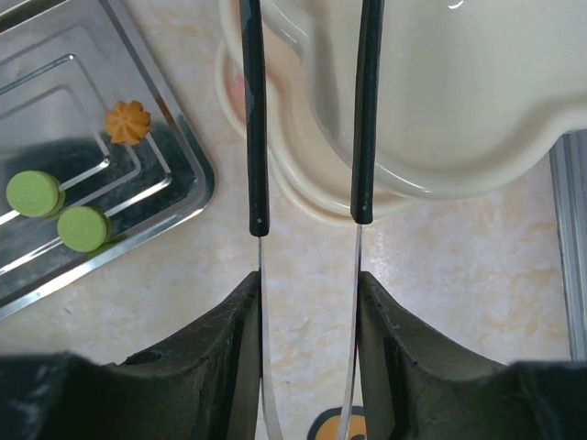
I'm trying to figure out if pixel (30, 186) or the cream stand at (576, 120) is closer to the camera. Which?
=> cream stand at (576, 120)
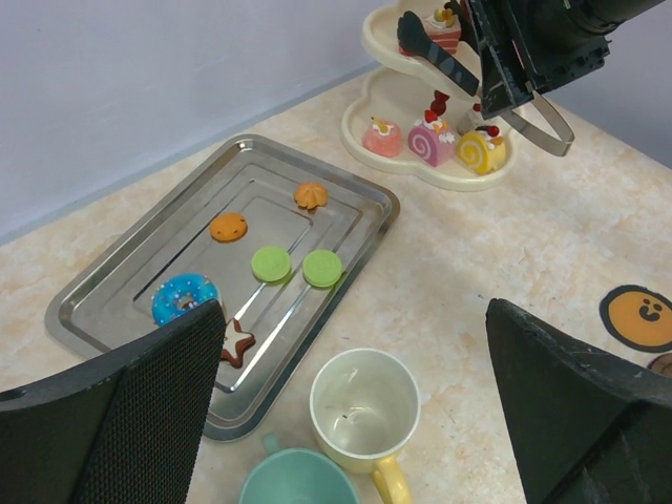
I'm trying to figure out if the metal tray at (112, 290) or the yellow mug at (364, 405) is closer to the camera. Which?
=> yellow mug
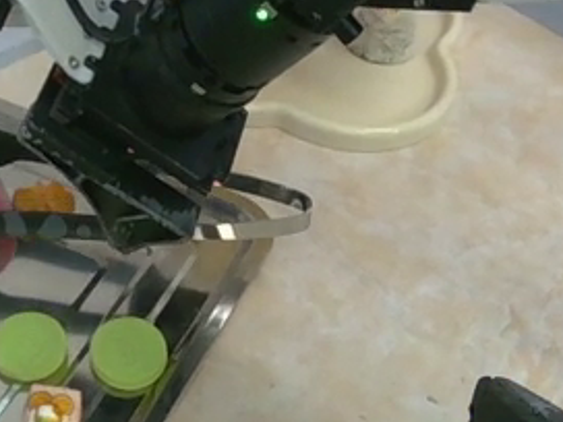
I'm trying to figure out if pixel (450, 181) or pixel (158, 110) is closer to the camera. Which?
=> pixel (158, 110)
